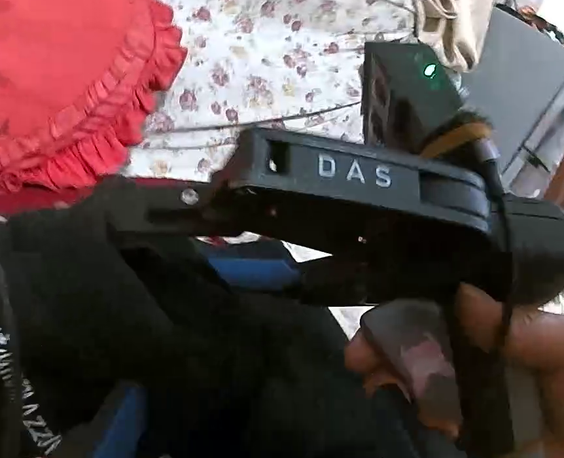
[request] Which is closer to where the photo was taken from, the surface at (546, 55) or the surface at (35, 63)?
[reply] The surface at (35, 63).
[request] Compare the depth of the surface at (209, 203) and the surface at (252, 267); which is closer to the camera?
[reply] The surface at (209, 203).
[request] Which of the surface at (268, 195) or the surface at (139, 225) is the shorter distance from the camera?
[reply] The surface at (268, 195).
[request] Between the surface at (209, 203) and the surface at (35, 63), what's the distance, in cm? Roughly is fine. Say it as you would aloud.
[reply] Thirty centimetres.
[request] Under 24 centimetres from the camera, the surface at (452, 417)?
[reply] Yes.
[request] how far is the surface at (252, 267) from the surface at (139, 225) in real life
In cm, please. Roughly is fine. Say it as you would aloud.
[reply] Nine centimetres.
